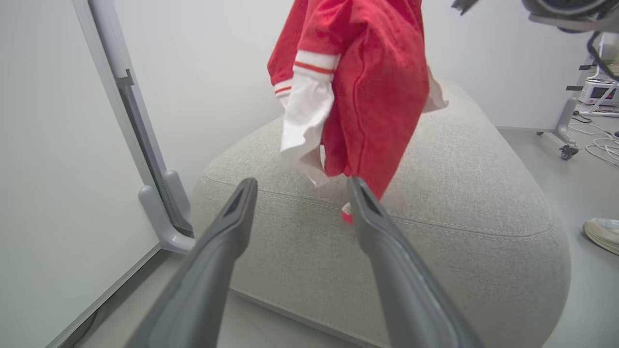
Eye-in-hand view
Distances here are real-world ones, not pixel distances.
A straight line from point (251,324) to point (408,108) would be 554 millimetres long.
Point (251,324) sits 506 millimetres from the camera.
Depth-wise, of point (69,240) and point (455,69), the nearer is point (69,240).
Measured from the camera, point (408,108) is 153 millimetres away.
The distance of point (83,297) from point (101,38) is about 531 millimetres.
